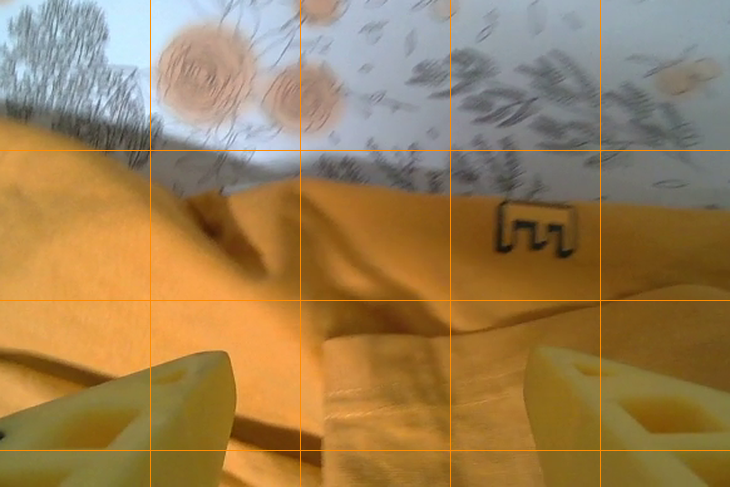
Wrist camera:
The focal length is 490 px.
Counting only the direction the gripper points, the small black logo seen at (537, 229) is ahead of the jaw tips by 6.9 cm.
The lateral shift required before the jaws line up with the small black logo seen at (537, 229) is 5.2 cm right.
